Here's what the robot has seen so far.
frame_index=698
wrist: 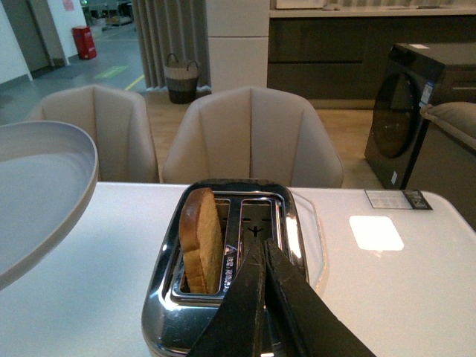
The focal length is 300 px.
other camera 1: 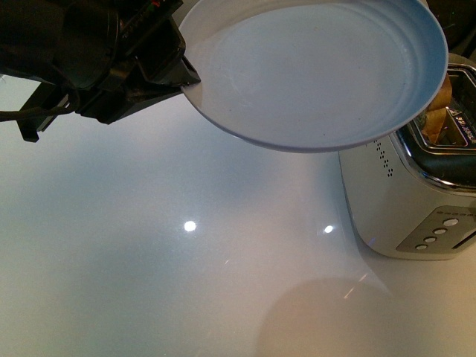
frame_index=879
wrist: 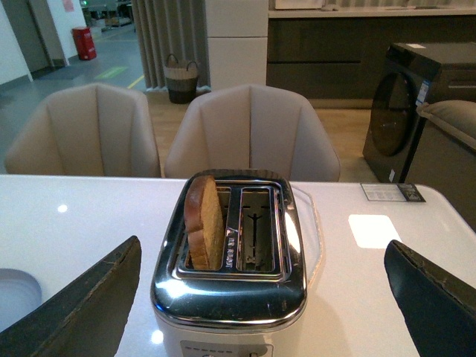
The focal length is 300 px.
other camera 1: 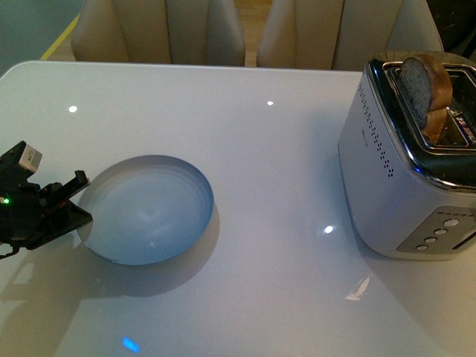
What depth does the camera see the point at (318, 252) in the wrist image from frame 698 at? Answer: 0.555 m
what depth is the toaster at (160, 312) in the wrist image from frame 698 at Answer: 0.254 m
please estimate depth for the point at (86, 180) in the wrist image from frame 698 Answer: 0.252 m
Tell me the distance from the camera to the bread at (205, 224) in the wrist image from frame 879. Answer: 0.315 m
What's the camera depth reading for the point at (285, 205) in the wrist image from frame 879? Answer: 0.373 m
